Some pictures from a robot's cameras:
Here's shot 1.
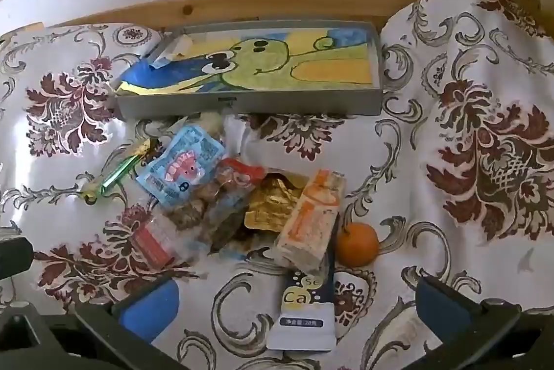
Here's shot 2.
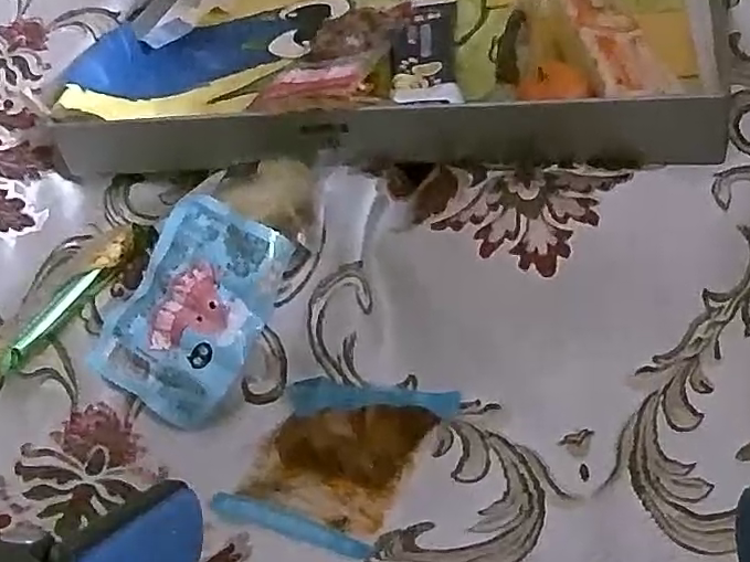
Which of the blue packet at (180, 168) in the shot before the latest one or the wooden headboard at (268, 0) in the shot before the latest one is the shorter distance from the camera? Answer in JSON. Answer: {"result": "blue packet"}
